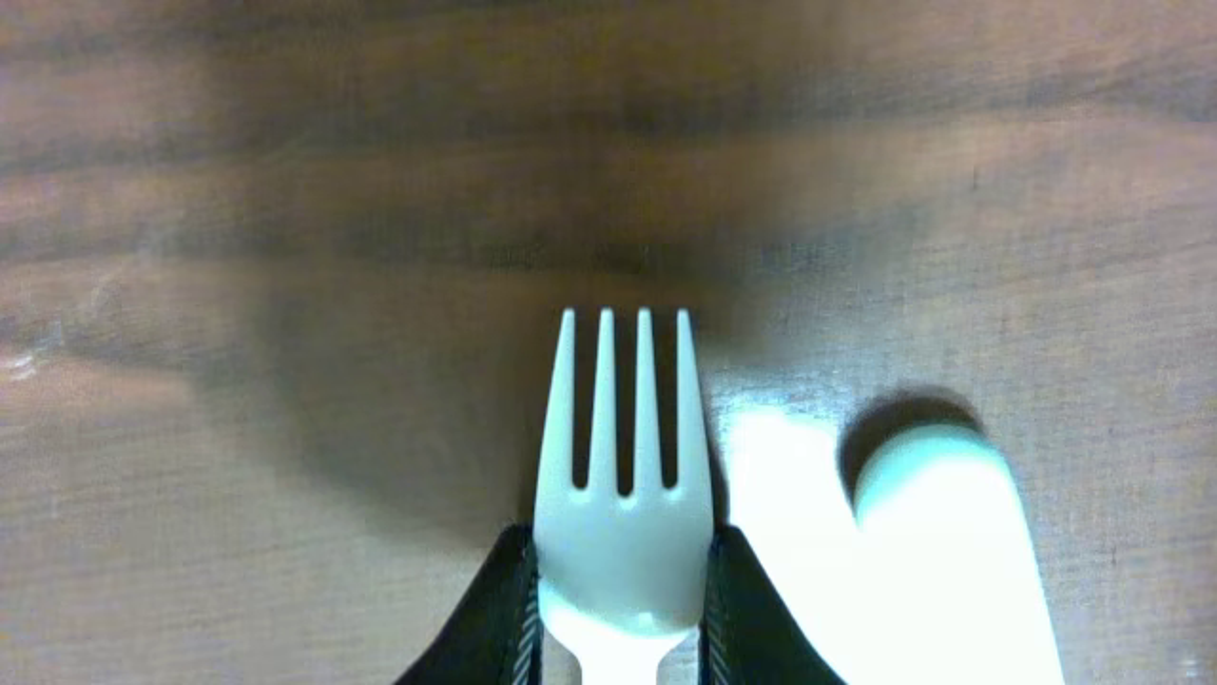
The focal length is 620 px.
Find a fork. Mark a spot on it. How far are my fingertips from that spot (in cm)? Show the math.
Where the fingertips would meet: pixel (606, 562), depth ≈ 9.5 cm
Fork: pixel (622, 545), depth ≈ 8.8 cm
Ahead = object depth − fingertip depth = 8.8 − 9.5 = -0.7 cm
Right of the fingertips ≈ 0.2 cm
Down from the fingertips ≈ -0.5 cm
Distance = √(ahead² + right² + down²) = √((-0.7)² + 0.2² + (-0.5)²) = 0.9 cm
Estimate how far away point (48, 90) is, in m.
0.08
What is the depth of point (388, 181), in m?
0.08
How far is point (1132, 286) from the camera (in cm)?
8.4
